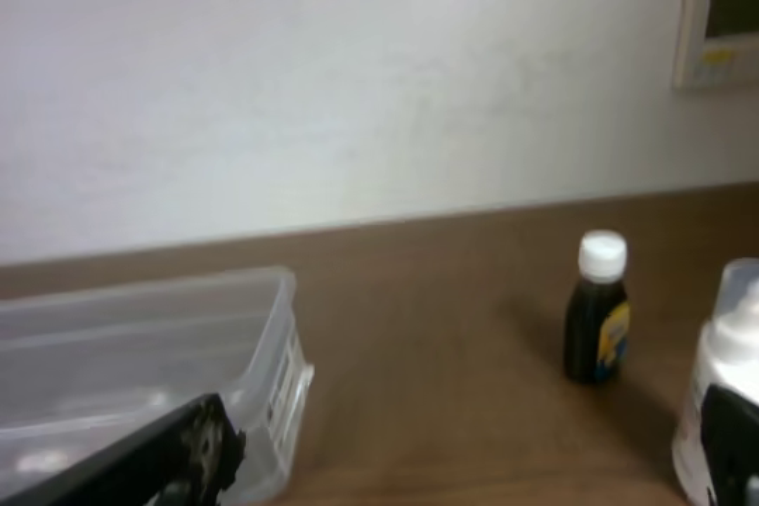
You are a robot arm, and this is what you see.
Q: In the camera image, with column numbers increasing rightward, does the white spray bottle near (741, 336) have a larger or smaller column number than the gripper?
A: larger
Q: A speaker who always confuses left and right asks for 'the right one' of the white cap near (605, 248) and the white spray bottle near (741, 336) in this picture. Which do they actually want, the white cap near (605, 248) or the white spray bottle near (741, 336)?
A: the white cap
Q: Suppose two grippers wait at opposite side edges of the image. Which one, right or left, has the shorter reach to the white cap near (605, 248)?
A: right
